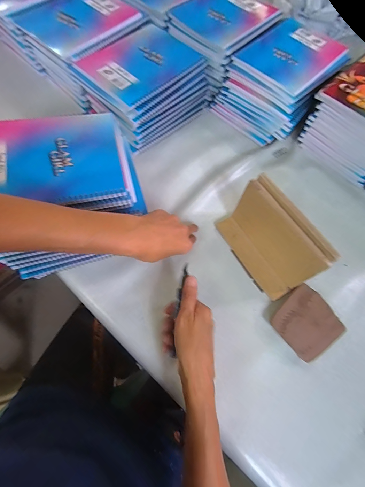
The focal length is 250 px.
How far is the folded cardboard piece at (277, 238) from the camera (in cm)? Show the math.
Edge pixels: (249, 181), (328, 268)
Real size ≈ 17.8 cm
Size in the image = √((328 - 249)² + (268 - 181)²) = 118 px
Depth = focal length × real size / size in the image = 250 × 17.8 / 118 = 37.7 cm
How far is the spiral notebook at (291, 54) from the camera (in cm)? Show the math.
Edge pixels: (233, 63), (348, 56)
Real size ≈ 22.9 cm
Size in the image = √((348 - 233)² + (63 - 56)²) = 115 px
Depth = focal length × real size / size in the image = 250 × 22.9 / 115 = 49.8 cm
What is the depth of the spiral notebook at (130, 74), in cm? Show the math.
Edge pixels: (73, 71), (204, 58)
Real size ≈ 24.6 cm
Size in the image = √((204 - 73)² + (71 - 58)²) = 132 px
Depth = focal length × real size / size in the image = 250 × 24.6 / 132 = 46.6 cm
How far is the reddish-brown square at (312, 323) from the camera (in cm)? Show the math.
Edge pixels: (283, 298), (327, 349)
Real size ≈ 10.2 cm
Size in the image = √((327 - 283)² + (349 - 298)²) = 67 px
Depth = focal length × real size / size in the image = 250 × 10.2 / 67 = 38.1 cm
